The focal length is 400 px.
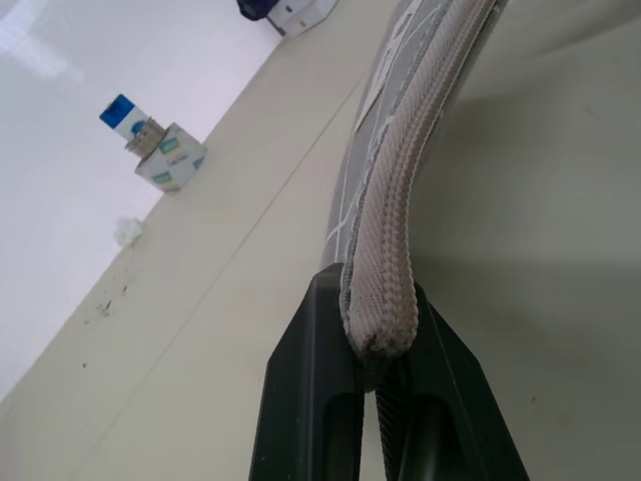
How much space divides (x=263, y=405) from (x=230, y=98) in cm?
67.0

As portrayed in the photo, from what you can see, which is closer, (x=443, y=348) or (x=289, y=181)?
(x=443, y=348)

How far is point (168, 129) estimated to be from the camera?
536 mm

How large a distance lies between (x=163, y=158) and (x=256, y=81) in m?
0.18

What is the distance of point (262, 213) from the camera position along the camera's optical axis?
0.31 meters

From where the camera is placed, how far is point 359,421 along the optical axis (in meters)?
0.06

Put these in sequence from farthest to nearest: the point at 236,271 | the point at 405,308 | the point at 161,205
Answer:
the point at 161,205, the point at 236,271, the point at 405,308

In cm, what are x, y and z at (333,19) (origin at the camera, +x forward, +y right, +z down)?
(48.7, 1.6, -27.8)

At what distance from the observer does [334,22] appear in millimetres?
478

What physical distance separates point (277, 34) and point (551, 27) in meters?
0.59

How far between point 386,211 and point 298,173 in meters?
0.24

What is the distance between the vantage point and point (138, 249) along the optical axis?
527 millimetres

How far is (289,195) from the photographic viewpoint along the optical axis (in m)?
0.30

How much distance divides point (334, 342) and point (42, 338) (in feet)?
2.28

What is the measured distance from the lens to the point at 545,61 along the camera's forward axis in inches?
6.39

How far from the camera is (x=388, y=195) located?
69mm

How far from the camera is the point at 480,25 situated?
0.07m

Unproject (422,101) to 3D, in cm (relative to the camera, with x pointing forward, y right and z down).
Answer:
(7.3, 1.9, -2.6)

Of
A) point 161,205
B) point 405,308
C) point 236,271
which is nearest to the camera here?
point 405,308

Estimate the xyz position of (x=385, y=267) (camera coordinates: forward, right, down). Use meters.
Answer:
(0.065, 0.011, 0.004)

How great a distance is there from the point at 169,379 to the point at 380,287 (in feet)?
0.81

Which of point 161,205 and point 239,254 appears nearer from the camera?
point 239,254
